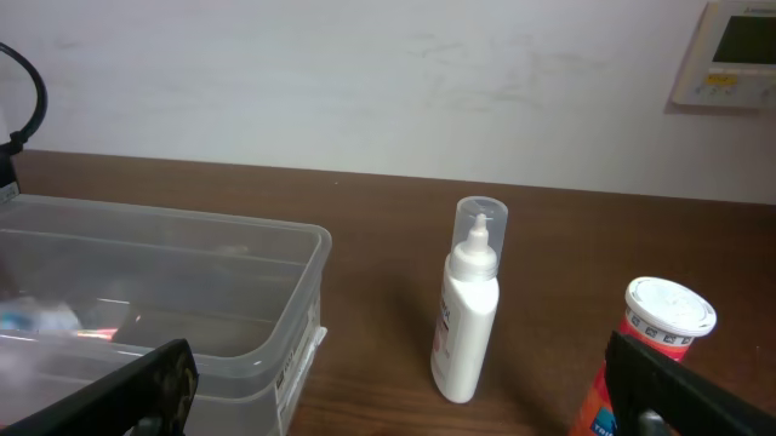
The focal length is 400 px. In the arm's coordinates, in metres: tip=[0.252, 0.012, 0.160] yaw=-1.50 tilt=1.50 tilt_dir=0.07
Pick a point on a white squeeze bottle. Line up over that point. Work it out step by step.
White squeeze bottle: pixel (467, 302)
Where the gripper would land: below the image
Offset right in the image: about 0.051 m
Offset up in the image: about 0.115 m
Image right, in the arm's axes = (cos(yaw), sin(yaw)) = (cos(-1.50), sin(-1.50)) = (0.071, -0.997)
Image up, in the arm's axes = (-sin(yaw), cos(yaw)) = (0.997, 0.071)
Move = offset right * image right + offset up * image up = 0.051 * (0.071, -0.997) + 0.115 * (0.997, 0.071) = (0.118, -0.043) m
Goal = tip + move = (0.252, 0.012) + (0.118, -0.043) = (0.370, -0.031) m
Length of the move = sqrt(0.118^2 + (-0.043)^2) = 0.126 m
Lined up before the move (within 0.02 m)? 0.126 >= 0.02, so no
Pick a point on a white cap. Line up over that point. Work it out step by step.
White cap: pixel (671, 305)
Where the gripper would land: below the image
Offset right in the image: about 0.126 m
Offset up in the image: about 0.066 m
Image right, in the arm's axes = (cos(yaw), sin(yaw)) = (cos(-1.50), sin(-1.50)) = (0.071, -0.997)
Image up, in the arm's axes = (-sin(yaw), cos(yaw)) = (0.997, 0.071)
Move = offset right * image right + offset up * image up = 0.126 * (0.071, -0.997) + 0.066 * (0.997, 0.071) = (0.075, -0.121) m
Goal = tip + move = (0.252, 0.012) + (0.075, -0.121) = (0.327, -0.109) m
Length of the move = sqrt(0.075^2 + (-0.121)^2) = 0.142 m
Lined up before the move (within 0.02 m)? 0.142 >= 0.02, so no
